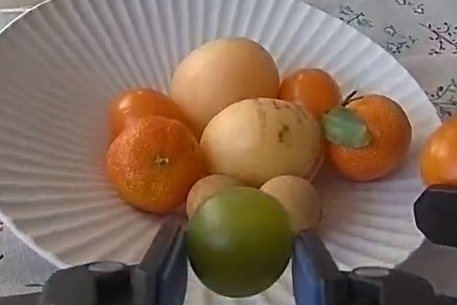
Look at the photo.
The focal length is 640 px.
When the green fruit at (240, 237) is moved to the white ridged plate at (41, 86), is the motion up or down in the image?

up

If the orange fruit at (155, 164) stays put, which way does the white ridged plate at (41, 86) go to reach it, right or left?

right

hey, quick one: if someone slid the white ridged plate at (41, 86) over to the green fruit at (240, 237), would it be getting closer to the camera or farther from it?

closer

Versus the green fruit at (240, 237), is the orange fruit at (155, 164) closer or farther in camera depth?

farther

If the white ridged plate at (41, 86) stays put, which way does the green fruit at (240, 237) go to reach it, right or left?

left

